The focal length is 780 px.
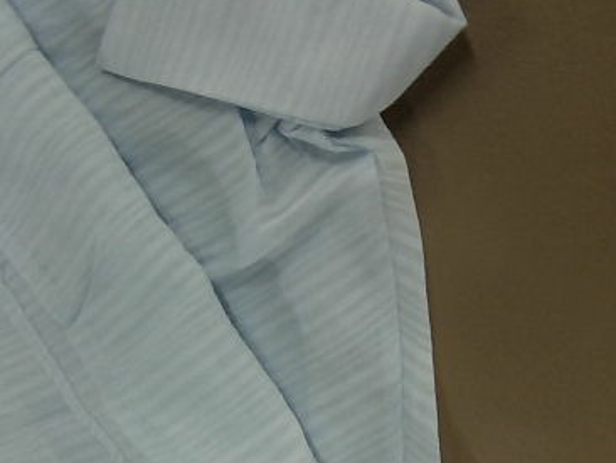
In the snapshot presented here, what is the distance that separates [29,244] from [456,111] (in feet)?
0.510

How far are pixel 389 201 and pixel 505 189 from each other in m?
0.034

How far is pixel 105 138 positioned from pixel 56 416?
108 mm

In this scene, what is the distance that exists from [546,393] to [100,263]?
150 mm

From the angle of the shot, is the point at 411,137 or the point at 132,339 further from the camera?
the point at 132,339

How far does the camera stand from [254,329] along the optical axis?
0.257m

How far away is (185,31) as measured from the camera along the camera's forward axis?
24.9cm

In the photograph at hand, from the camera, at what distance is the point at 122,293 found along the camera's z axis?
0.261 meters

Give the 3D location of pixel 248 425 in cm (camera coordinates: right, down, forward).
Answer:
(-1.9, 6.3, 25.1)

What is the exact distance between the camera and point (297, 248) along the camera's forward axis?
0.247 m

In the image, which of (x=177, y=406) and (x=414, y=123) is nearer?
(x=414, y=123)

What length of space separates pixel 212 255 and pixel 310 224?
37mm

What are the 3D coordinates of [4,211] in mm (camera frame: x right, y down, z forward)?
(-109, -7, 277)

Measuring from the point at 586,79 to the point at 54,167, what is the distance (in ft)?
0.554

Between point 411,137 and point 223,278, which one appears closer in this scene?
point 411,137

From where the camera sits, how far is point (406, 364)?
0.245m

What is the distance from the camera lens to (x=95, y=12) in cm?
26.3

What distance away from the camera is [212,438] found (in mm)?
259

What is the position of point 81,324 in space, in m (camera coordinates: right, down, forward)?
(-0.080, 0.033, 0.274)

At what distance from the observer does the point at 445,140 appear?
0.233 metres

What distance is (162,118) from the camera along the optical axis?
0.258 m
